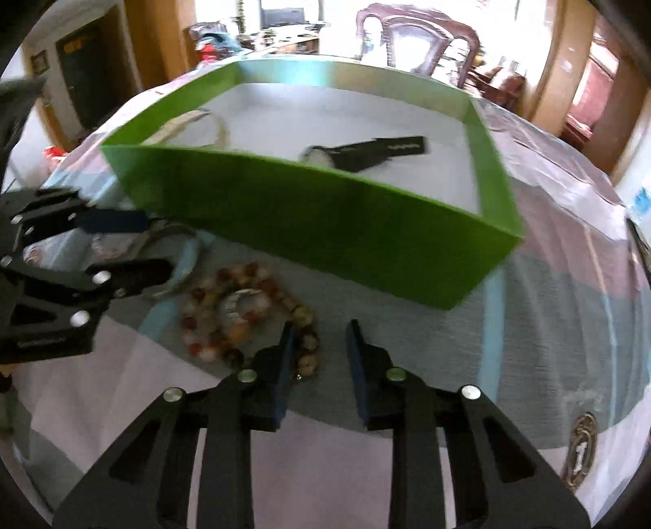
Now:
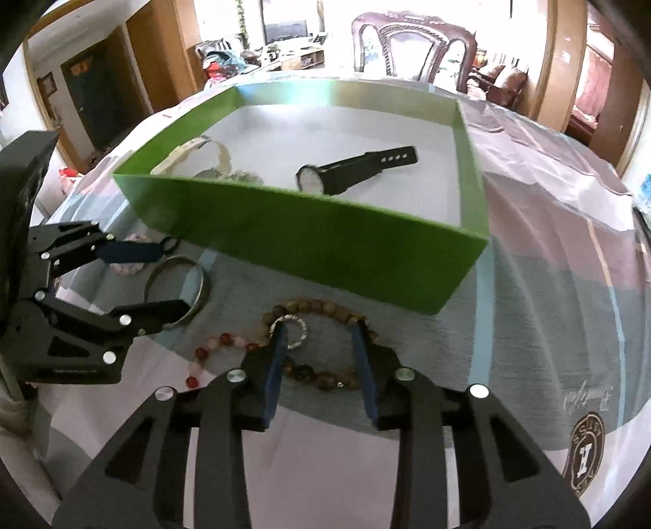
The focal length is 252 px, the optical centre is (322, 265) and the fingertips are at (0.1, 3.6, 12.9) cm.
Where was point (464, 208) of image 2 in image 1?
[485, 205]
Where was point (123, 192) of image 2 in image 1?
[111, 166]
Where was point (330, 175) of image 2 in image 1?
[343, 158]
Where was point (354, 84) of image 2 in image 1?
[362, 67]
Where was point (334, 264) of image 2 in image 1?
[341, 251]
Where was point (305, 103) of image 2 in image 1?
[310, 83]
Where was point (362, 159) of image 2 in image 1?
[372, 144]
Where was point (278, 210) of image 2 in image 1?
[284, 186]
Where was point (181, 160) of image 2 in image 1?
[176, 133]
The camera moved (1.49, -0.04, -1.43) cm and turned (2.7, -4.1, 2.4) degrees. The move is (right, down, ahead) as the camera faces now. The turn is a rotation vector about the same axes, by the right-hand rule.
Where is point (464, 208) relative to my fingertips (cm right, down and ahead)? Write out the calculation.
In image 1: (485, 205)
Lens distortion: too large to triangulate
Depth ≈ 12.8 cm
Right of the camera ≈ 8.4 cm
Down from the camera ≈ -3.3 cm
From the fingertips = (right, down, depth) - fingertips = (8.4, -3.3, 12.8) - (0.1, 3.6, 12.9) = (8.3, -6.9, -0.1) cm
Between the fingers? no
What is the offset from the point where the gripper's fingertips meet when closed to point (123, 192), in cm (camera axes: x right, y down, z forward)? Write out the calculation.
In image 1: (111, 166)
Lens distortion: too large to triangulate
Depth ≈ 16.7 cm
Right of the camera ≈ -18.0 cm
Down from the camera ≈ -6.6 cm
From the fingertips = (right, down, depth) - fingertips = (-18.0, -6.6, 16.7) - (0.1, 3.6, 12.9) = (-18.1, -10.2, 3.8) cm
Between the fingers? no
